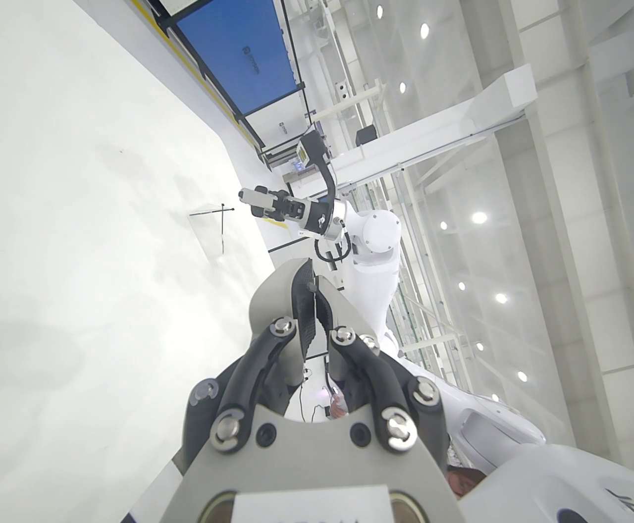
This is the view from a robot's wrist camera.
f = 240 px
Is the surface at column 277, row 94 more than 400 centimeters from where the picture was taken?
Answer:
no
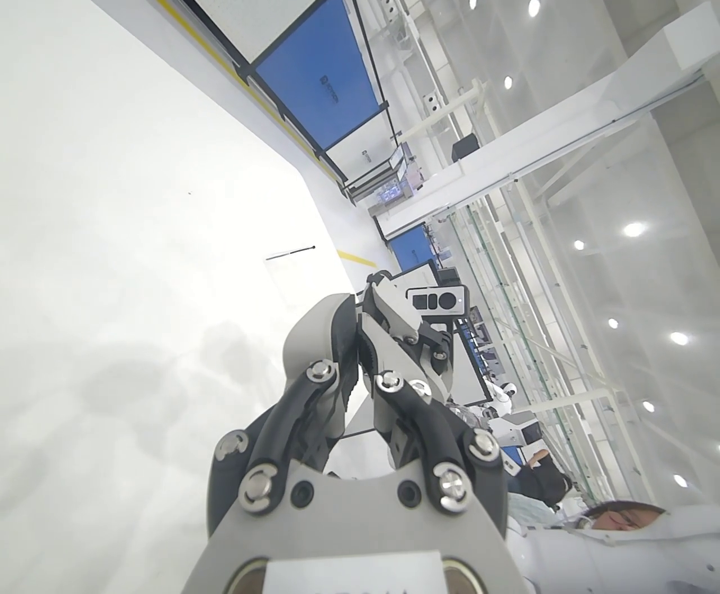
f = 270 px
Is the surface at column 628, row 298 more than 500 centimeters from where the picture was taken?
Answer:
no
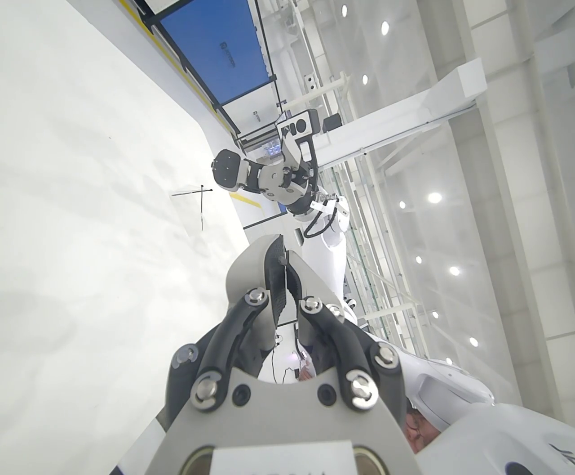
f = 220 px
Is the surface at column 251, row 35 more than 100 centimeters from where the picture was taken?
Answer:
yes
